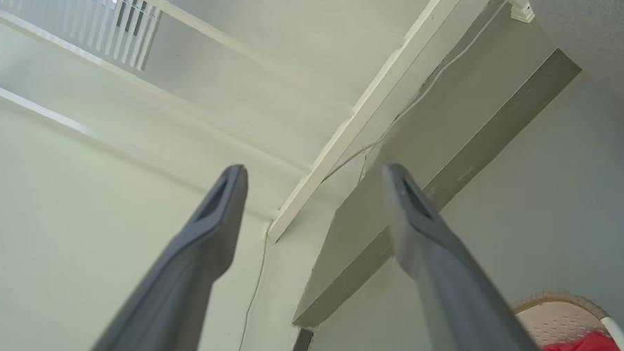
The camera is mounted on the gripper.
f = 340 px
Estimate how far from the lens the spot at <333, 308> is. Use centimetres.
approx. 99.5 centimetres
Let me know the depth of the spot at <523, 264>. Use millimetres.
approx. 561 millimetres
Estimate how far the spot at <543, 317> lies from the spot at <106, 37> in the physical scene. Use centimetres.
approx. 104.6 centimetres
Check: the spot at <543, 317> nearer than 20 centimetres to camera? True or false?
false
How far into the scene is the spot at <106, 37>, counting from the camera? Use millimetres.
approx. 836 millimetres
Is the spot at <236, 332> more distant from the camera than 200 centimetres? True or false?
false
